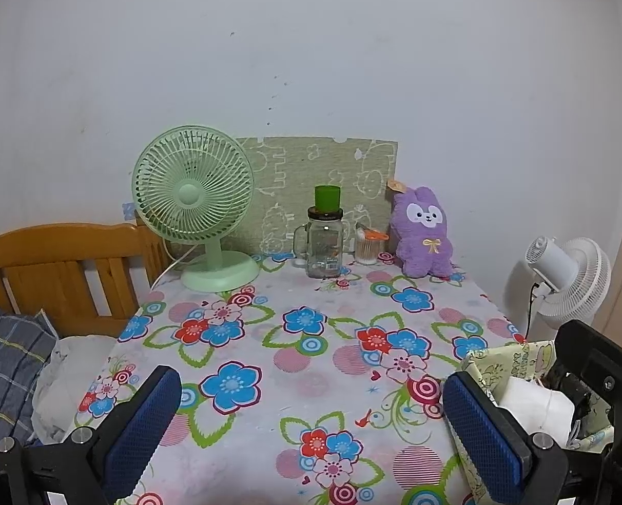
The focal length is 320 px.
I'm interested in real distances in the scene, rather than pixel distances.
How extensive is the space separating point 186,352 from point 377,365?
28.8 centimetres

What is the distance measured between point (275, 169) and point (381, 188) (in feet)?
0.852

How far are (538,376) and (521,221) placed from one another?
661 millimetres

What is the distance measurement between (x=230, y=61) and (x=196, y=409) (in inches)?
27.07

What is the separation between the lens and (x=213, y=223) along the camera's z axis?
53.4 cm

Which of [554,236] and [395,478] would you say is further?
[554,236]

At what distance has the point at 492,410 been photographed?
7.7 centimetres

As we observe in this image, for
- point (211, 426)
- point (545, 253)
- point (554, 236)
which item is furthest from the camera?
point (554, 236)

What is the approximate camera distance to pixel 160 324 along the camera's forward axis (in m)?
0.507

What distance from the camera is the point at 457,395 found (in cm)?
9.4

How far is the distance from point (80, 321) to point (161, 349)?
60.2 cm

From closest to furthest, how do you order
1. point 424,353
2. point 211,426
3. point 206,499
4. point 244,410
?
point 206,499, point 211,426, point 244,410, point 424,353

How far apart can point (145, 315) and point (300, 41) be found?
668 millimetres

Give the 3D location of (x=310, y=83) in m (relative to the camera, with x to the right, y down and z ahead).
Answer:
(0.000, -0.387, 0.648)

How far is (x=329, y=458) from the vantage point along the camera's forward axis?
28.6cm

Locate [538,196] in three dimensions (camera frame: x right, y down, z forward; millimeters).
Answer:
(701, -190, 784)

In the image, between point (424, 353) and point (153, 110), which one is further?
point (153, 110)

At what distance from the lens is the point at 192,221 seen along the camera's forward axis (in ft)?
1.693

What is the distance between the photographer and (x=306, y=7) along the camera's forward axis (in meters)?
0.571

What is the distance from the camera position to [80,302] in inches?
30.06

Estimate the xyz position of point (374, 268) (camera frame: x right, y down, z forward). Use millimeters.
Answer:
(147, 35, 717)

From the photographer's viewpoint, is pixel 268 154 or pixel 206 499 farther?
pixel 268 154

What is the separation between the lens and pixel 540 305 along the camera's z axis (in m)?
0.744
